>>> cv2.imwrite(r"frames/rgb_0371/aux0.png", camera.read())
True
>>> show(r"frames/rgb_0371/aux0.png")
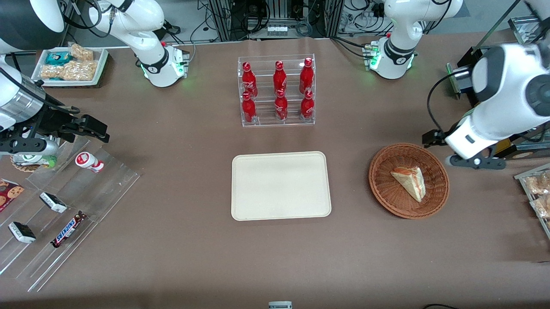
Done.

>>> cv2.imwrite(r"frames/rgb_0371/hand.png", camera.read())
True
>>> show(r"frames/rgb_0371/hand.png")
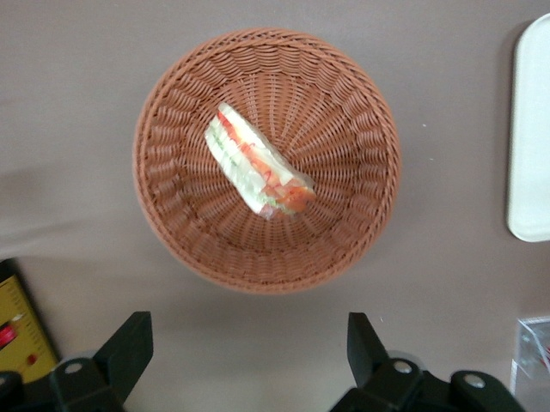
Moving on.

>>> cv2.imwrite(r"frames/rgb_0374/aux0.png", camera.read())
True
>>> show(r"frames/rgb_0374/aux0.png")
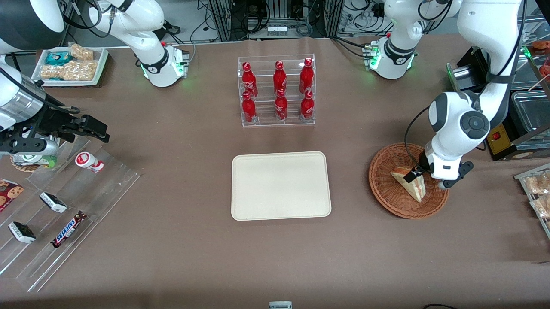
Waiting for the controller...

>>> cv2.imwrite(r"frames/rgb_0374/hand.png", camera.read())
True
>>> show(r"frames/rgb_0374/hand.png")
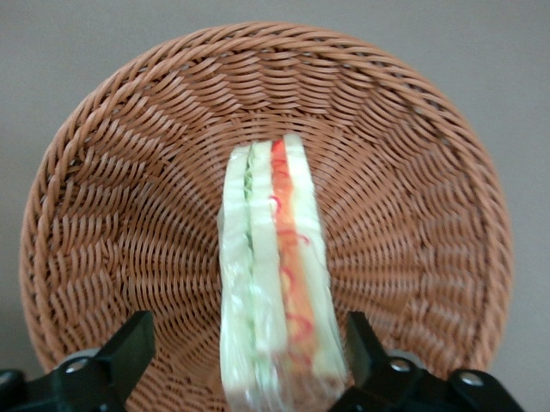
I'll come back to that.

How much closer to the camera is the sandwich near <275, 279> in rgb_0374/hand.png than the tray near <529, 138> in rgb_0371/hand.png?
25.8 centimetres
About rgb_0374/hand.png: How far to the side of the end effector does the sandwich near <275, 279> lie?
1.1 centimetres to the right
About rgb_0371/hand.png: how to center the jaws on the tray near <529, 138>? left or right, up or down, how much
31.7 centimetres to the right and 9.8 centimetres up
